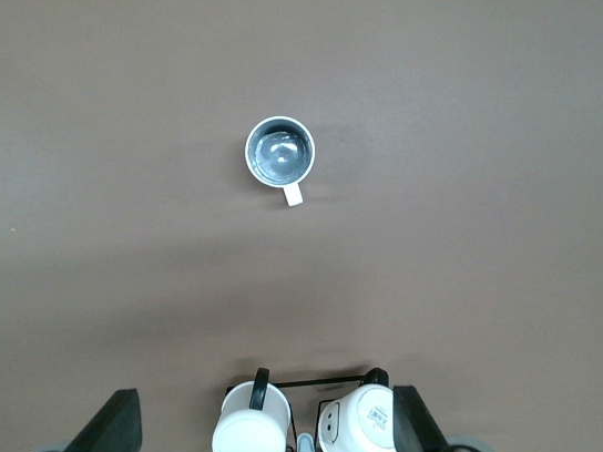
Could you estimate how far the surface at (x=538, y=380) is from the camera?
Answer: 64.3 centimetres.
The surface at (x=280, y=367) is how far from the camera?
Answer: 63.6 centimetres.
how far away is the surface at (x=68, y=180) from the camera in this shot
Answer: 59.9 centimetres.
